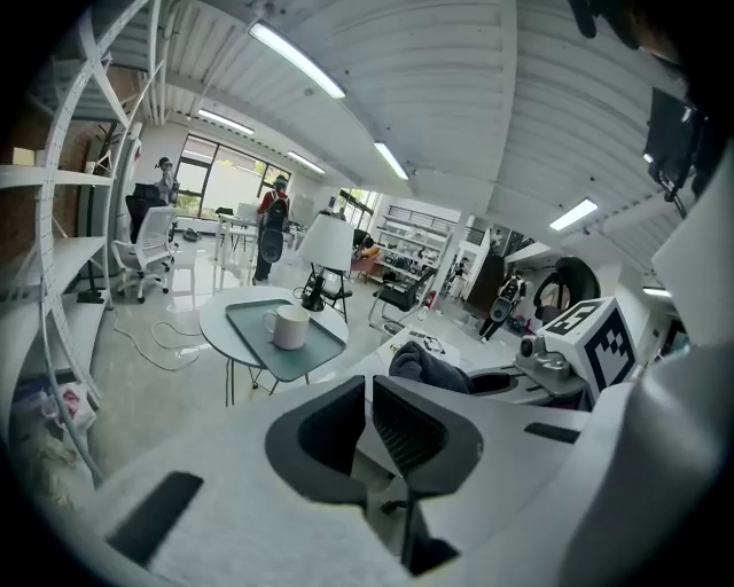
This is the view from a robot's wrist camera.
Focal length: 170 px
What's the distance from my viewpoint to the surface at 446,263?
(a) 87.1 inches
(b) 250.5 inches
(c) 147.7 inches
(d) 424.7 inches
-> (c) 147.7 inches
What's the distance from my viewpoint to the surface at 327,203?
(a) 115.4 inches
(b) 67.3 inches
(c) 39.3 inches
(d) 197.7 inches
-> (d) 197.7 inches
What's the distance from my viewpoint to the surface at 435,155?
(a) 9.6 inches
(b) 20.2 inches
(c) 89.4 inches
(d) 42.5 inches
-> (c) 89.4 inches
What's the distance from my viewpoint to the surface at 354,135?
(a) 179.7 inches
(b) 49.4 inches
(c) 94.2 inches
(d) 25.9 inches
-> (c) 94.2 inches
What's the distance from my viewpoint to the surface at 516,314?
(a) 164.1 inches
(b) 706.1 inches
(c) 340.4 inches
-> (a) 164.1 inches
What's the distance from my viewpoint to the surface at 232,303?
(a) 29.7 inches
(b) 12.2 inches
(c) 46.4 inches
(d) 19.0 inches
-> (d) 19.0 inches
